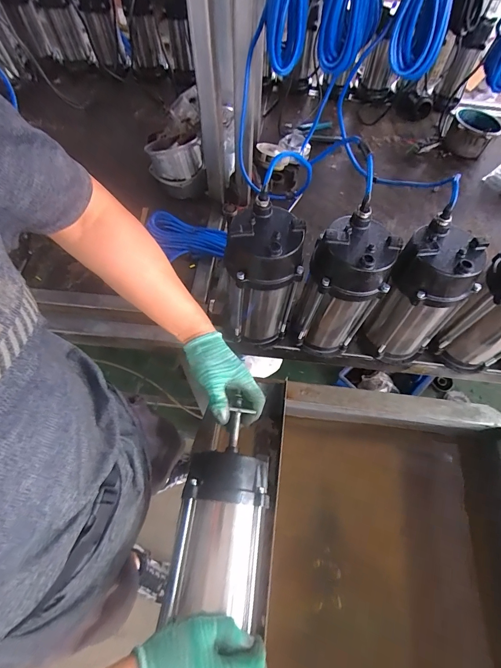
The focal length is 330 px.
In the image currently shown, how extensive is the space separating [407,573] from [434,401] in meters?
0.361

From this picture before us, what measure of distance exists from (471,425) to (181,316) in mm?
577

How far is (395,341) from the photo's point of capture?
2.017ft

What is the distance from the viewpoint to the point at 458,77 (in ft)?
3.413

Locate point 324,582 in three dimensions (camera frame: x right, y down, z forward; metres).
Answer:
(0.151, 0.503, 0.650)

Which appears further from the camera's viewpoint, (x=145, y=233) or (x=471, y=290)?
(x=471, y=290)

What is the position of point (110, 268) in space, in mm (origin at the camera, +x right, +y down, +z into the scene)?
(-183, -86, 442)

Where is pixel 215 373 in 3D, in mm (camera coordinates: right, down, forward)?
(-50, 58, 482)

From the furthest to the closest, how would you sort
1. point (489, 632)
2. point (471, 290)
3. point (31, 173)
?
point (489, 632) > point (471, 290) > point (31, 173)

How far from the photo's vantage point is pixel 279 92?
1131 millimetres

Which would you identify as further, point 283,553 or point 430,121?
point 430,121

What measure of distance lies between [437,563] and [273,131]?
3.854 ft

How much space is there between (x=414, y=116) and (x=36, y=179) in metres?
1.216

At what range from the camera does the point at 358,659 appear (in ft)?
1.923

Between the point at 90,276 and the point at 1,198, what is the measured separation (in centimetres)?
48.6

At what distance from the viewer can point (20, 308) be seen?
0.236 meters

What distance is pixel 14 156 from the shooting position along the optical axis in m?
0.288

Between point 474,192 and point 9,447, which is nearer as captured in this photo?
point 9,447

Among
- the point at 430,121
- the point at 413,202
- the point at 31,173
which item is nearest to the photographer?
the point at 31,173

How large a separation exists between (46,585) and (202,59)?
0.763 meters

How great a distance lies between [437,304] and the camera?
49.5 centimetres

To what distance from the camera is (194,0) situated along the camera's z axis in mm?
513

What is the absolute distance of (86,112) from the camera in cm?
104.6
